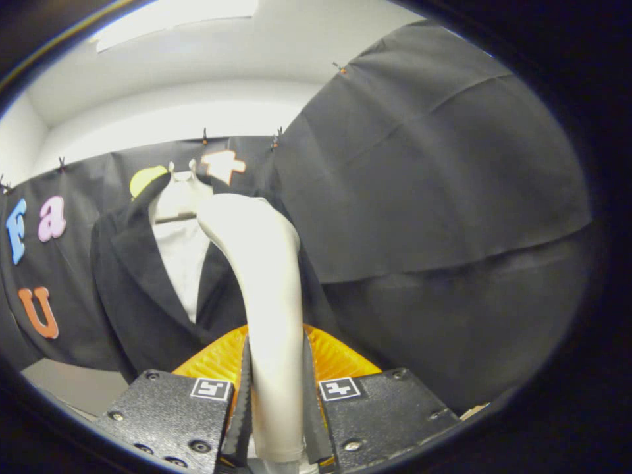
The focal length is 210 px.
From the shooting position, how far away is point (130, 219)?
0.244 m

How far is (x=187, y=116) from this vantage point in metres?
0.803

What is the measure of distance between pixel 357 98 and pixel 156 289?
673 mm

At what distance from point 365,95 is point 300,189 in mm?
469

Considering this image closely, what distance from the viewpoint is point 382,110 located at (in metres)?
0.414

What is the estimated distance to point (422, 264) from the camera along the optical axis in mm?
435

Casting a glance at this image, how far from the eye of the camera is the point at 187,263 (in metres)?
0.281

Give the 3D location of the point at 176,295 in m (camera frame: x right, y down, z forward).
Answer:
(-0.200, 0.099, 0.250)

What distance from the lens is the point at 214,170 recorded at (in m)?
0.787

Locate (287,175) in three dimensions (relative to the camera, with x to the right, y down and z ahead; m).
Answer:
(-0.112, -0.295, 0.846)

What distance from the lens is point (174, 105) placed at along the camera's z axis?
78.6cm

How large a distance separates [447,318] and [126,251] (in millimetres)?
647

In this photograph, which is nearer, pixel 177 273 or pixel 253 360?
pixel 253 360

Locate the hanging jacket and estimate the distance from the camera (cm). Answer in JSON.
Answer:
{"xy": [137, 296], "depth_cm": 21.8}

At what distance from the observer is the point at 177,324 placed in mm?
233

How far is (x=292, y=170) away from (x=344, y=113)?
0.362 metres

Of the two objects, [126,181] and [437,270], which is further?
[126,181]

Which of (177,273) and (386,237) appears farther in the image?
(386,237)
